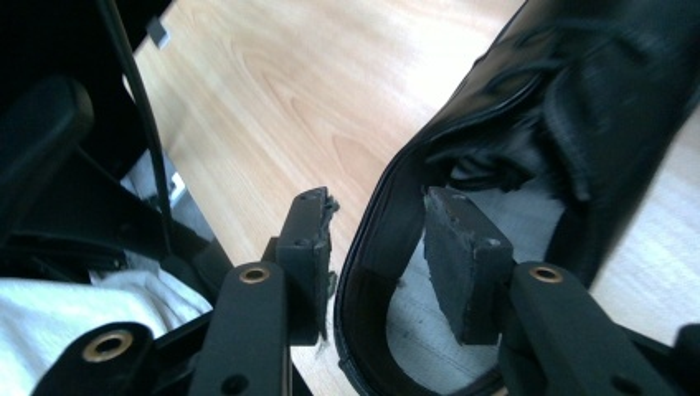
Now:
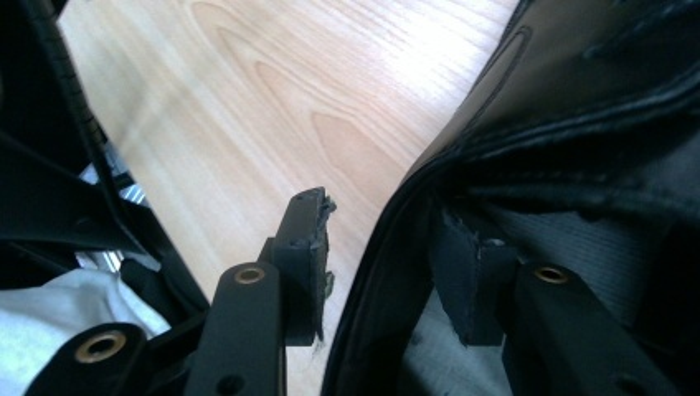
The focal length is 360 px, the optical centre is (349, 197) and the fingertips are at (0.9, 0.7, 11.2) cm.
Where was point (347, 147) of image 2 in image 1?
[358, 161]
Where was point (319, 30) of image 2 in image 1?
[341, 78]
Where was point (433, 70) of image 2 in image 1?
[423, 108]
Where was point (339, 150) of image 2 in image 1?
[352, 163]
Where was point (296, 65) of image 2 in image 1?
[322, 101]
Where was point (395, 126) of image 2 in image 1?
[393, 146]
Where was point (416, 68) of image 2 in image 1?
[411, 106]
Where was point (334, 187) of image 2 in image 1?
[347, 190]
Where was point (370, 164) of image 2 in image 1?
[374, 173]
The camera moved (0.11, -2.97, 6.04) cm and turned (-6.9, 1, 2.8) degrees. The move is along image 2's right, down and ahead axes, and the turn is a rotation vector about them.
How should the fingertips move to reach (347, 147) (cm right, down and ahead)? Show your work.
Match in image 1: (358, 161)
Lens distortion: small
Without the rotation = (358, 161) rotated by (6.9, -1, -2.8) degrees = (349, 116)
Disparity in y = 116 - 147 = -31 px
Pixels from centre = 116 - 197 = -81 px
Depth = (focal length × move down - pixels from centre × move ahead) / disparity = (360 × (-2.97) - (-81) × 6.04) / (-31) = (-1069.2 - (-489.24)) / (-31) = -579.96 / (-31) = 18.7 cm
Right of the camera = (x - centre x) × depth / focal length = (347 - 349) × 18.7 / 360 = -0.1 cm
Down from the camera = (y - centre y) × depth / focal length = (147 - 197) × 18.7 / 360 = -2.6 cm
From the fingertips = (right, down, depth) - fingertips = (-0.1, -2.6, 18.7) - (0.9, 0.7, 11.2) = (-1.0, -3.3, 7.5) cm
Between the fingers? no
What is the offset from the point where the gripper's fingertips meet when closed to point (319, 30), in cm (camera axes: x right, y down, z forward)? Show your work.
Match in image 1: (341, 78)
Lens distortion: small
Without the rotation = (341, 78) rotated by (6.9, -1, -2.8) degrees = (327, 28)
Disparity in x = 327 - 319 = 8 px, too small to triangulate
Depth ≈ 20.7 cm
Right of the camera = (x - centre x) × depth / focal length = (319 - 349) × 20.7 / 360 = -1.7 cm
Down from the camera = (y - centre y) × depth / focal length = (30 - 197) × 20.7 / 360 = -9.6 cm
From the fingertips = (right, down, depth) - fingertips = (-1.7, -9.6, 20.7) - (0.9, 0.7, 11.2) = (-2.6, -10.3, 9.5) cm
Between the fingers? no
